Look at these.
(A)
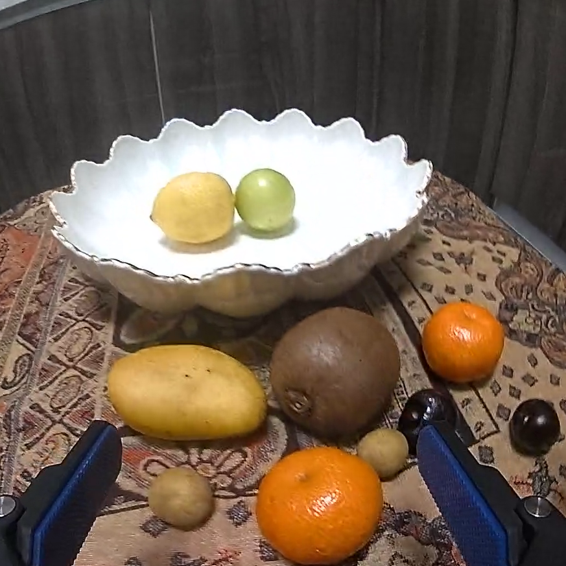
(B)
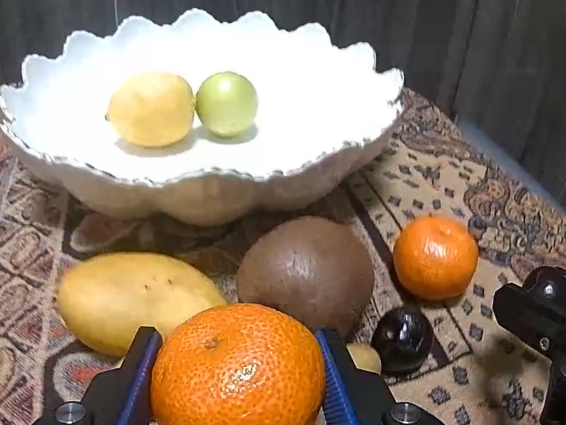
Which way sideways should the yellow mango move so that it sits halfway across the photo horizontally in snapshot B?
right

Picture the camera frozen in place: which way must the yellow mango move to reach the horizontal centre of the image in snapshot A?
right

